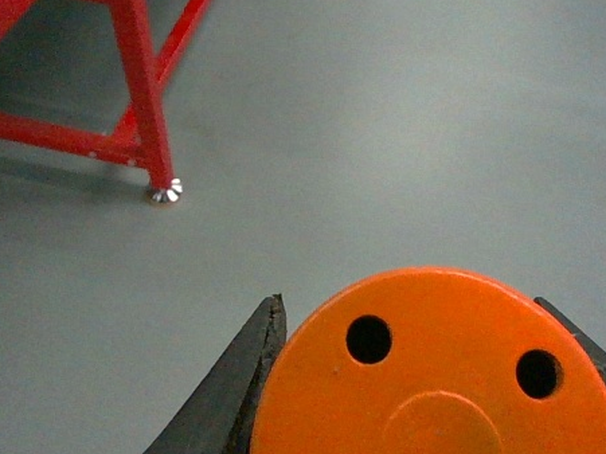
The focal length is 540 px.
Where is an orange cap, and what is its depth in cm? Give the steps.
Position in the image: (441, 391)
Edges: (269, 373), (598, 373)
Span in pixels = 598 - 269 = 329 px
Actual span ≈ 4.0 cm
Depth = focal length * actual span / span in pixels = 540 * 4.0 / 329 = 6.6 cm
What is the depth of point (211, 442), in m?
0.06
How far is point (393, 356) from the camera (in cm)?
6.8
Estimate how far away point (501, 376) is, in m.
0.07
